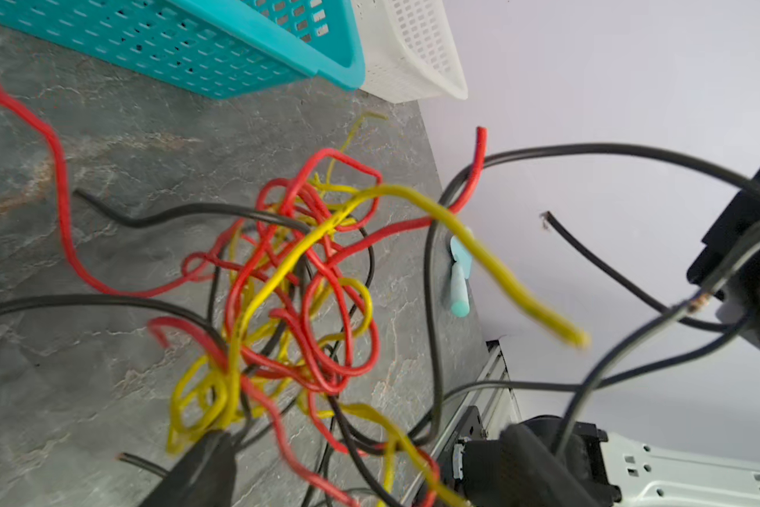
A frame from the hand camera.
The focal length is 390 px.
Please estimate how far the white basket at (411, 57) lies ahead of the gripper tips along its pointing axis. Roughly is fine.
approx. 13 inches
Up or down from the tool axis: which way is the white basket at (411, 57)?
up
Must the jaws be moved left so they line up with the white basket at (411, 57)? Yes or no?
no
